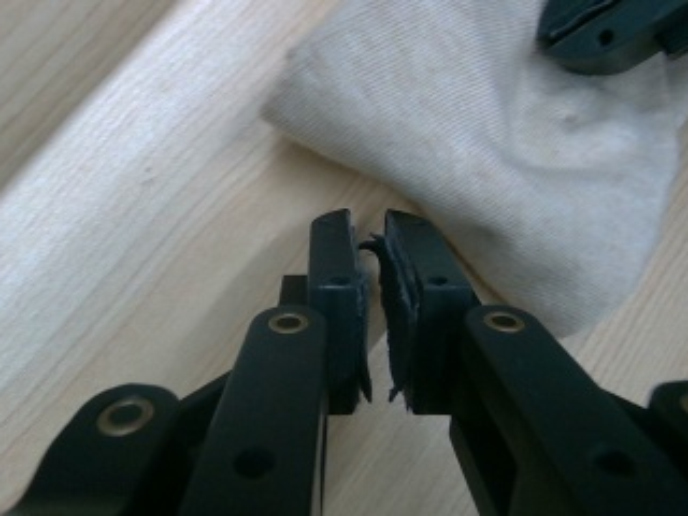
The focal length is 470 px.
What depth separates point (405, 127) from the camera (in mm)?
88

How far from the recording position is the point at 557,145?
101 mm

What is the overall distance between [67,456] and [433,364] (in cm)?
5.4

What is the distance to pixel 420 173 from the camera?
0.296ft

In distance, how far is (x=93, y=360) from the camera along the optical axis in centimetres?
10.0

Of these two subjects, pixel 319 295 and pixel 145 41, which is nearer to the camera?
pixel 319 295

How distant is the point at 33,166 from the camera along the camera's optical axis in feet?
0.34

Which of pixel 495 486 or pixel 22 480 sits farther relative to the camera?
pixel 22 480

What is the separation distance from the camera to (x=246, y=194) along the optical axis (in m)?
0.11

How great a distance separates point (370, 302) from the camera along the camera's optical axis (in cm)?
10.1

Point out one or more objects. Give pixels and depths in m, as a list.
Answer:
- cloth (523, 140): 0.100 m

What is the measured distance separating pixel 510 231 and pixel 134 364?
0.09 meters

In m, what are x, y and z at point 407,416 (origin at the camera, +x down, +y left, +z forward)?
(0.037, -0.015, 0.109)

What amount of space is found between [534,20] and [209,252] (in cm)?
8.8

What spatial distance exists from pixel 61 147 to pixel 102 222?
2.0cm

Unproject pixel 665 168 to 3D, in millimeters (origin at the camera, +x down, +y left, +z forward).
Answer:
(-20, -71, 104)

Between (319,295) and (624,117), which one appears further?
(624,117)

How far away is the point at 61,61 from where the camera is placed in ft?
0.35
